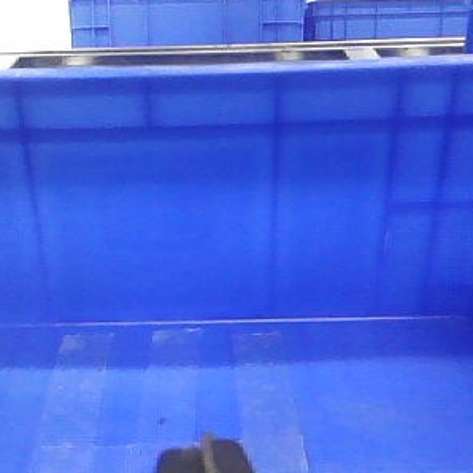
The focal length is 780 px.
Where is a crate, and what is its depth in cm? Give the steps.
Pixel: (229, 7)
Opposite edges: (71, 13), (304, 7)
Span in the image = sqrt((304 - 71)**2 + (13 - 7)**2) = 233 px
Actual span ~ 35.9 cm
Distance = focal length * actual span / span in the image = 780 * 35.9 / 233 = 120.2 cm
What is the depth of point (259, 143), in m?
0.41
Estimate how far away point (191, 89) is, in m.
0.40
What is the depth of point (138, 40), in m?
1.22
